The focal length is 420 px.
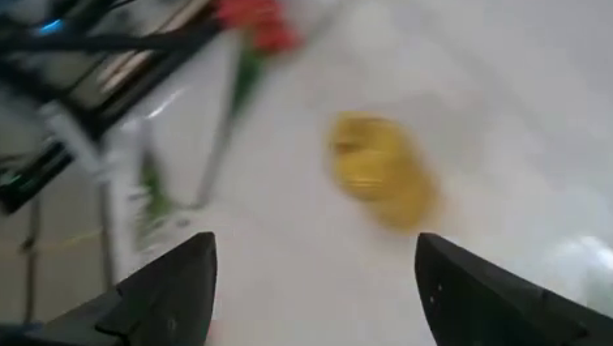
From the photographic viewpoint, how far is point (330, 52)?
1.714 feet

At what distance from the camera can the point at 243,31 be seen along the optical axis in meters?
0.56

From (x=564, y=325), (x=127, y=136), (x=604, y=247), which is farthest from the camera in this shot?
(x=127, y=136)

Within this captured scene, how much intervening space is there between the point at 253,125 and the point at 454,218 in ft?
0.91

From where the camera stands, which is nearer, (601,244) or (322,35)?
(601,244)

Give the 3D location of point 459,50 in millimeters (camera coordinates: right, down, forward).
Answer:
(151, -122, 430)

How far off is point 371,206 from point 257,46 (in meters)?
0.31

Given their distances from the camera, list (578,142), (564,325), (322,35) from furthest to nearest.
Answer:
1. (322,35)
2. (578,142)
3. (564,325)

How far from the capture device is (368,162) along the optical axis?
1.025 ft

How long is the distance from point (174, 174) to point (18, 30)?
0.984ft

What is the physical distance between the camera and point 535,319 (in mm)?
66

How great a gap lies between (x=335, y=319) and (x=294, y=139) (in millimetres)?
210

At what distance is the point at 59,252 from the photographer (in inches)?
25.44

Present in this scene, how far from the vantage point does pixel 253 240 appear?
0.46 meters

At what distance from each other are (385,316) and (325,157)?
0.584ft

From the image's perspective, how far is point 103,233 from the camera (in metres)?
0.61

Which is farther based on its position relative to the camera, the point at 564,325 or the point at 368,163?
the point at 368,163

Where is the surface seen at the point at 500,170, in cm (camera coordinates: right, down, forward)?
(16.0, -0.2, 36.0)

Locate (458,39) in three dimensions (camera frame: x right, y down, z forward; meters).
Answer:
(0.152, -0.134, 0.436)

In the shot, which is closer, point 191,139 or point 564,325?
point 564,325

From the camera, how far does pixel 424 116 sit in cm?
41.8

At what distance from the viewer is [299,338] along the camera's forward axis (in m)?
0.39

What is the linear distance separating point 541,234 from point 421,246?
0.874ft
